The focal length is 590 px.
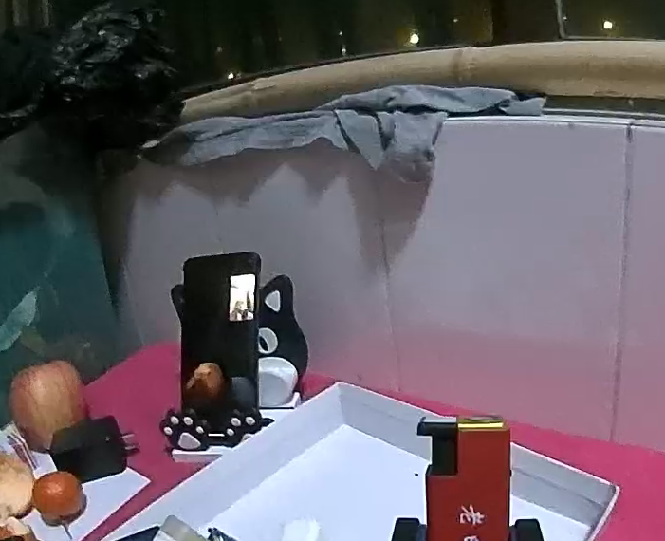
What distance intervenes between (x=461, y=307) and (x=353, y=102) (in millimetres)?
192

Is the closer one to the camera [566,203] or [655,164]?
[655,164]

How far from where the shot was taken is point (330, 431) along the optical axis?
483 mm

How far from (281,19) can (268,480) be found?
1.543 feet

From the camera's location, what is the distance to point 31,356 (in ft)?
1.901

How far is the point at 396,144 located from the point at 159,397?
0.358m

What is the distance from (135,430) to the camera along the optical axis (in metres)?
0.538

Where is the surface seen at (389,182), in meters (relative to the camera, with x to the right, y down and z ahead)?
(0.044, -0.071, 0.464)

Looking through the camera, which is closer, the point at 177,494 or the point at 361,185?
the point at 177,494

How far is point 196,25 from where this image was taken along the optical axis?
67.5 cm

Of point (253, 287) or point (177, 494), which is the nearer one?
point (177, 494)

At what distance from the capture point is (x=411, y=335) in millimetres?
498

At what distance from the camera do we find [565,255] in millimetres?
394

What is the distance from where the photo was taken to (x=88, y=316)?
65.2 centimetres

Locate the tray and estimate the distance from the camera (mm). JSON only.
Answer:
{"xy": [567, 487], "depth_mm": 339}

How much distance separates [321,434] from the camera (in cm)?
47.7

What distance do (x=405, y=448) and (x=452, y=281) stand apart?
139mm

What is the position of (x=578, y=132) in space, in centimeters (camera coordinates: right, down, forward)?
(16.0, -9.9, 36.2)
